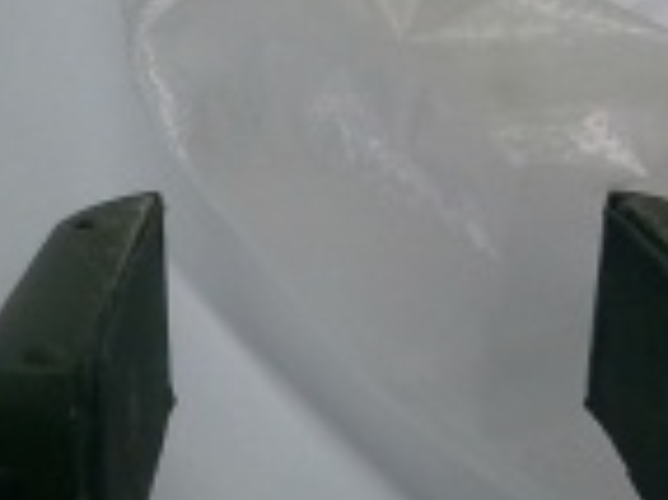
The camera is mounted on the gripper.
Question: Let me know the depth of the point at (x=137, y=142). I need it in mm.
Answer: 196 millimetres

Question: Can you tell how far the point at (x=432, y=301) is from the camera (mm)?
Answer: 164 millimetres

Question: Is the point at (x=109, y=231) or is the point at (x=77, y=86) the farther one from the camera?
Answer: The point at (x=77, y=86)

